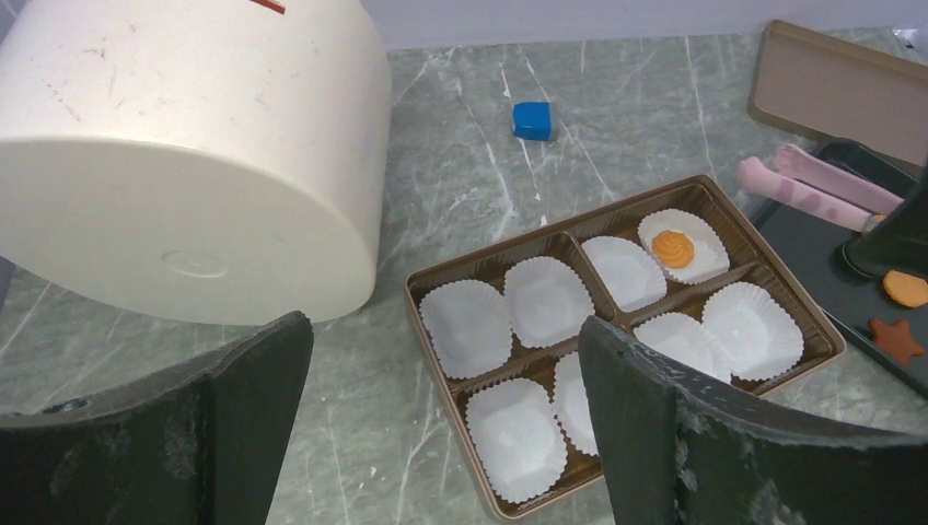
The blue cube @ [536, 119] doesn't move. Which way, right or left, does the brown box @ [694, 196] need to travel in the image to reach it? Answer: left
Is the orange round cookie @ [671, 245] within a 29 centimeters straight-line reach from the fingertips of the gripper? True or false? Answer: false
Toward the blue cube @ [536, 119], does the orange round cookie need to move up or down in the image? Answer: up
